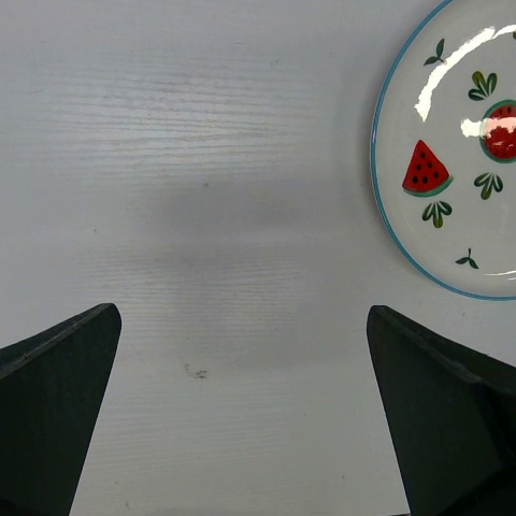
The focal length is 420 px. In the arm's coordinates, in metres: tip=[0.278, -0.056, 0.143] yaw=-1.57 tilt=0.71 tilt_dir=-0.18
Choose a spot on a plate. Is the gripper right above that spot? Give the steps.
Plate: at (489, 139)
Where the gripper would land: (221, 255)
Gap right in the picture ~ 0.176 m
Gap up in the picture ~ 0.076 m
Picture right, in the arm's axes = (cos(yaw), sin(yaw)) = (cos(-1.57), sin(-1.57)) = (0.001, -1.000)
Picture up, in the arm's axes = (-sin(yaw), cos(yaw)) = (1.000, 0.001)
Move = gap right * picture right + gap up * picture up = 0.176 * (0.001, -1.000) + 0.076 * (1.000, 0.001) = (0.076, -0.176) m
New position = tip + move = (0.278, -0.056) + (0.076, -0.176) = (0.354, -0.232) m
Length of the move = sqrt(0.076**2 + (-0.176)**2) = 0.192 m
Lined up (within 0.02 m)? 0.192 >= 0.02, so no
